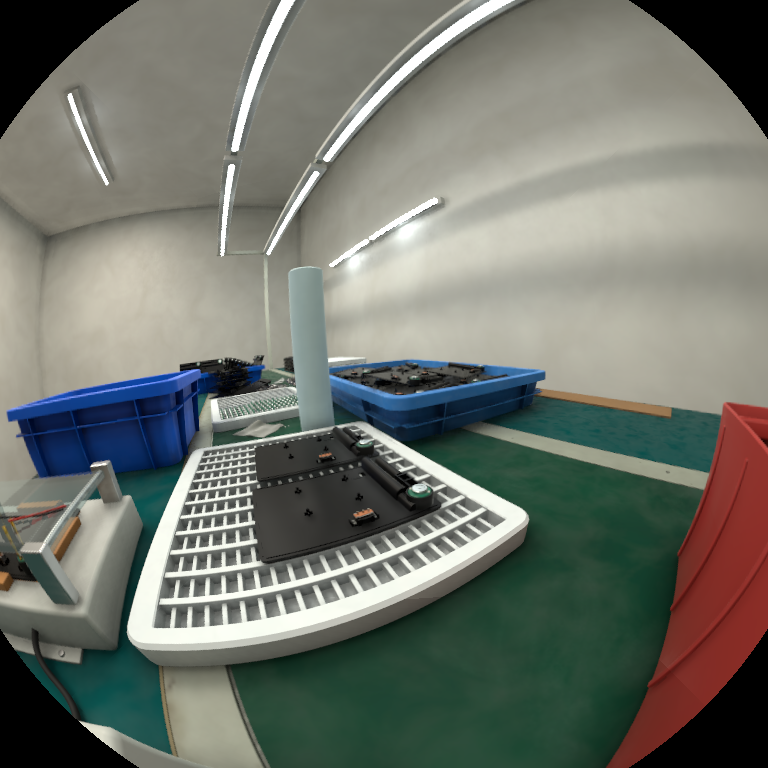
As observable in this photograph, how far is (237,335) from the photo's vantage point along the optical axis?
8.798ft

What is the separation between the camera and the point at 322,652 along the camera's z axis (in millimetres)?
100

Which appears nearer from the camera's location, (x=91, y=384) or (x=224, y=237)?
(x=224, y=237)

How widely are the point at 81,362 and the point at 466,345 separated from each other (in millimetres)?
3644

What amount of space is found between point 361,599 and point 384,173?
1.983 metres

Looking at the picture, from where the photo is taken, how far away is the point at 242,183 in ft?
6.582

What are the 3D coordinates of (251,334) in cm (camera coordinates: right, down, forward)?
(-146.9, -54.9, 276.8)

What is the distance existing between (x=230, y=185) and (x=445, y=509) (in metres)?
1.441

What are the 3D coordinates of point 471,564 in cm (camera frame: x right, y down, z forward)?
(5.7, 11.8, 14.7)

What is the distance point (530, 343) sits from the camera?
90.4 centimetres

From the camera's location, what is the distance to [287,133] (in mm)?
1439

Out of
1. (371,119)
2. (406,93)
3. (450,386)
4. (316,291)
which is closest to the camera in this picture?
(316,291)

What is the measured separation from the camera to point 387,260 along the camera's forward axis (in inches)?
61.36

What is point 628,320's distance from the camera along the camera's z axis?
580 mm

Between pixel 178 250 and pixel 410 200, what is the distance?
2578 millimetres

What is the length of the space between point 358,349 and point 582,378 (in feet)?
5.077

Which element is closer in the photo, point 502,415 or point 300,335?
point 300,335

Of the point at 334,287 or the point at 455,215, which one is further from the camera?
the point at 334,287

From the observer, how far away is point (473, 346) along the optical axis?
1138 millimetres

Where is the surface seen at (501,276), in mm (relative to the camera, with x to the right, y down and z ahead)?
(462, -422, 954)

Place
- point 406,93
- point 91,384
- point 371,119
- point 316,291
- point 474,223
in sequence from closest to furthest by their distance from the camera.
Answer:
point 316,291 < point 474,223 < point 406,93 < point 371,119 < point 91,384

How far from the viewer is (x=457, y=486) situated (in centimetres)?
24.3

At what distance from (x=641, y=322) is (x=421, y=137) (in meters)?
1.435
